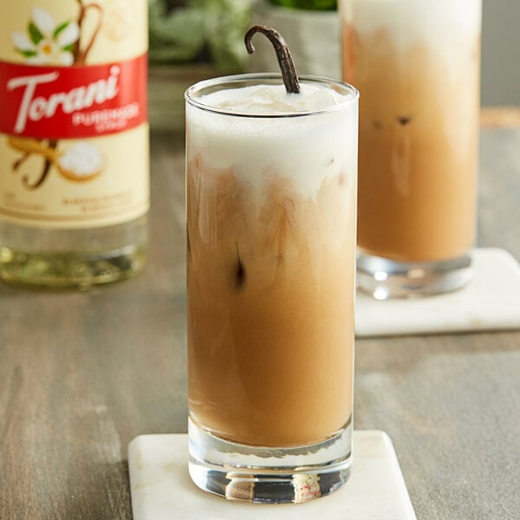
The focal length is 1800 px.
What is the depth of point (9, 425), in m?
0.77
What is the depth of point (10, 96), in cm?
90.7
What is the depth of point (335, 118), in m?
0.66
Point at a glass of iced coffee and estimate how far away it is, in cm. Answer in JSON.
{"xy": [272, 285], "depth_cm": 67.1}
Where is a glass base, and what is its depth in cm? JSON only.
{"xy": [268, 467], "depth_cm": 68.8}
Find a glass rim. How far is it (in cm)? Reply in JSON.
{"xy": [264, 77], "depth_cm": 69.9}
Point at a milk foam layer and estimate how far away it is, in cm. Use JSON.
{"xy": [278, 136], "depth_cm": 65.1}
